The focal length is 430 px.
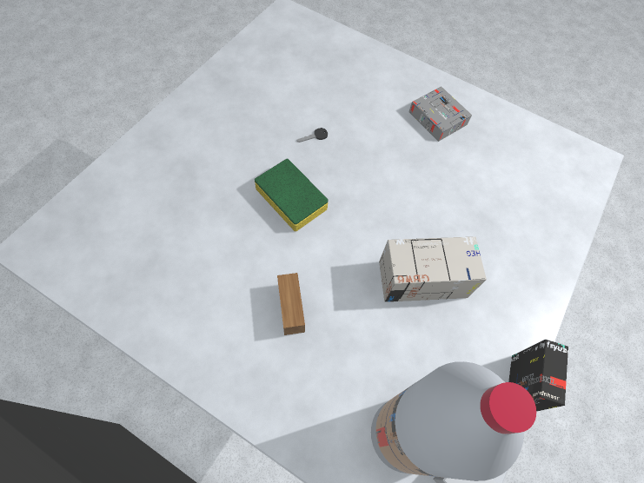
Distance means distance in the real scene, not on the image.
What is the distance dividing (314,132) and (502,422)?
1.942 ft

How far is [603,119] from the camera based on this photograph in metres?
2.082

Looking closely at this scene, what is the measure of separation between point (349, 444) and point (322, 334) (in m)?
0.142

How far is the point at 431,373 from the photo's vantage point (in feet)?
1.161

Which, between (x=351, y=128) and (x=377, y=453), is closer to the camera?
(x=377, y=453)

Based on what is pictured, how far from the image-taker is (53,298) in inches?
23.91

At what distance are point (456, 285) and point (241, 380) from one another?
0.314m

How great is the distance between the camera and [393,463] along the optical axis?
0.479 meters

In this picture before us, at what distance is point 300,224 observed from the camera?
0.661 meters

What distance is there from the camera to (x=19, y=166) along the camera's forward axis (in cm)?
179.8

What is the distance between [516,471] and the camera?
1.369 meters

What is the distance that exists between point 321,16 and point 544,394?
812 mm

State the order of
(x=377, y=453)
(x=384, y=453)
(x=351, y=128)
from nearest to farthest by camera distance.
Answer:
(x=384, y=453), (x=377, y=453), (x=351, y=128)

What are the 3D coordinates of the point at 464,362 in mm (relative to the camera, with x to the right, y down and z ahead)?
(119, 101, 358)

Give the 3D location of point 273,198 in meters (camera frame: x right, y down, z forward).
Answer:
(-0.074, -0.066, 0.664)

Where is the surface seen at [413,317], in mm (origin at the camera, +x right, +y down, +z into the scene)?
(131, 109, 619)

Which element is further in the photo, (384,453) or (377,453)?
(377,453)

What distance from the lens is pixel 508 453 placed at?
307 millimetres

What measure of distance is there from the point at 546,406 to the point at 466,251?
0.209 metres

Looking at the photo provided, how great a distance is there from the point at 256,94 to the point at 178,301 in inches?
16.13

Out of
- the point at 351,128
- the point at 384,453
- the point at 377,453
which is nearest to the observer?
the point at 384,453

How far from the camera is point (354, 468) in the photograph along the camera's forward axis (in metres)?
0.528
